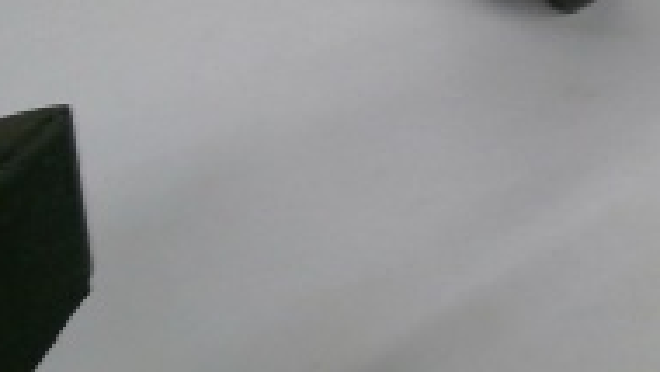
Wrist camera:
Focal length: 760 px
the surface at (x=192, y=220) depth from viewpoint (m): 0.173
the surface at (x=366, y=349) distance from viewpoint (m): 0.165
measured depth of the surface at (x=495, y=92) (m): 0.203
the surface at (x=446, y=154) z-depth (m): 0.191
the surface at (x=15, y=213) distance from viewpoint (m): 0.077
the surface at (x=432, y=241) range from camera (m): 0.179
